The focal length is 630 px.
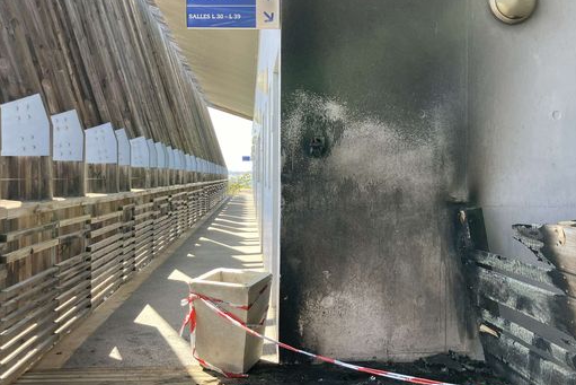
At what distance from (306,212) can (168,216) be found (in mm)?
8834

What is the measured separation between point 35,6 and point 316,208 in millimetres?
3915

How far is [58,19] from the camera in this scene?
723 centimetres

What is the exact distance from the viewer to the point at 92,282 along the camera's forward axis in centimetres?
668

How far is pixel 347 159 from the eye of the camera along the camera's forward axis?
4763 mm

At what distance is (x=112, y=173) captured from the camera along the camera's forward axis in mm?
7808

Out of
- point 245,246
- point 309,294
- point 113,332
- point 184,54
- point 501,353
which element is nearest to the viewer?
point 501,353

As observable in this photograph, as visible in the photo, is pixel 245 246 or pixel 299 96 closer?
pixel 299 96

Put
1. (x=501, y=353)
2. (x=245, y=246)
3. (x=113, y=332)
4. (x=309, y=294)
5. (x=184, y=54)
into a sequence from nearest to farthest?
(x=501, y=353) < (x=309, y=294) < (x=113, y=332) < (x=245, y=246) < (x=184, y=54)

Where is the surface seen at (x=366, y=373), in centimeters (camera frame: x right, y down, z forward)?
(56, 128, 448)

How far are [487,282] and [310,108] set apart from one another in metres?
1.77

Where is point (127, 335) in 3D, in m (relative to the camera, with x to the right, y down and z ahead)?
(-1.49, 1.33, 5.84)

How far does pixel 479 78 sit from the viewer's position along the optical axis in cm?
476

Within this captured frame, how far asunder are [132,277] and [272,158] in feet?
12.0

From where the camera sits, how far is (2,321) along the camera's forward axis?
4034 mm

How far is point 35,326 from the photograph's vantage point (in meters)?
4.77

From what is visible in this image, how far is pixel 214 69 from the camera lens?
24.3 meters

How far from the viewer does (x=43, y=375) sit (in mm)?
4597

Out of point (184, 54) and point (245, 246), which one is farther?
point (184, 54)

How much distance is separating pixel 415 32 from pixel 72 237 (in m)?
3.61

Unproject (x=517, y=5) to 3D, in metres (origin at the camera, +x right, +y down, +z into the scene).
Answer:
(1.69, -1.37, 4.60)

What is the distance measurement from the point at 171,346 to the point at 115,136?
3.28 metres

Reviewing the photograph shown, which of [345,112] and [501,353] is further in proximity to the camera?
[345,112]
